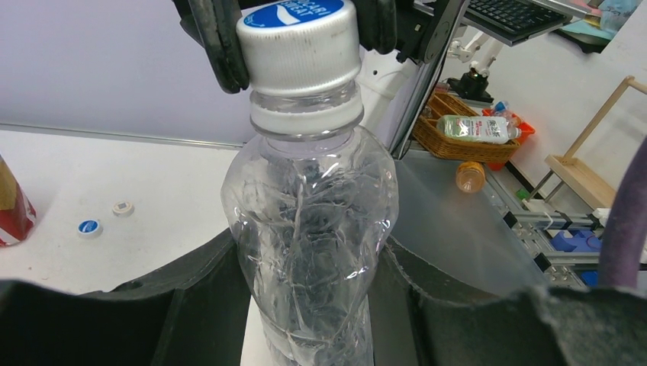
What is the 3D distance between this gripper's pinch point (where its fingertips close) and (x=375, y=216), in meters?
0.05

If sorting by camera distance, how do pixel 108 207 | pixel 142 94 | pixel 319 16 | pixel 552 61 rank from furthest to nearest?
pixel 552 61
pixel 142 94
pixel 108 207
pixel 319 16

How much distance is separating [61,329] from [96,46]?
772 millimetres

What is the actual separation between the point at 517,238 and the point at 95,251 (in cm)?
81.3

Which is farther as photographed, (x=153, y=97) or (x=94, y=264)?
(x=153, y=97)

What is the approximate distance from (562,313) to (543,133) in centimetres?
269.6

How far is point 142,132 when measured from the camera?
2.472 ft

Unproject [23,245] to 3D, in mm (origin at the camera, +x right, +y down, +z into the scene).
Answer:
(-428, 84, 468)

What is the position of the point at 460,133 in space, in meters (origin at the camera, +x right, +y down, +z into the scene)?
(0.372, -0.145, 0.881)

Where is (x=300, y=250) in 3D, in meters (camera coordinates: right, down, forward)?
(-0.006, 0.019, 0.097)

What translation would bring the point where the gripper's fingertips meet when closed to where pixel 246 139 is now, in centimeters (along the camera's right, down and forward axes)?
(-17.9, -13.3, 66.4)

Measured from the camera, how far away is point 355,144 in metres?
0.10

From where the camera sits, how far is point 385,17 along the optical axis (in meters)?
0.07

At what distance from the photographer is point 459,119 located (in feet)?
2.91

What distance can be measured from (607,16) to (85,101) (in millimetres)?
2559

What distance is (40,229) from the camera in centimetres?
49.2

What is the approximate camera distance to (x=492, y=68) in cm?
266.4

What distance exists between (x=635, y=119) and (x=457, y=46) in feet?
4.34

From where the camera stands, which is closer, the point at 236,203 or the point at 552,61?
the point at 236,203

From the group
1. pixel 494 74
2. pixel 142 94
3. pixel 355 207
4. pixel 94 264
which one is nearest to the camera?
pixel 355 207

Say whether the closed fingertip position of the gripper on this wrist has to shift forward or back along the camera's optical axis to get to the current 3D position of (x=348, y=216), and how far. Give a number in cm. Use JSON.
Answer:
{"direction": "back", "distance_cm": 5.3}

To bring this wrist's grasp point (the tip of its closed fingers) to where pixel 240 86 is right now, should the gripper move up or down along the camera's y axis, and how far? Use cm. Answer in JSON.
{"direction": "up", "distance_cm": 4.1}

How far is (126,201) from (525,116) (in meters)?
2.61

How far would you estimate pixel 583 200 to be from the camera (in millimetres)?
1801

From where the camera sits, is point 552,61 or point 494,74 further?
point 494,74

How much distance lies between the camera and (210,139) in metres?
0.80

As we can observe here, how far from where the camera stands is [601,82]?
6.215ft
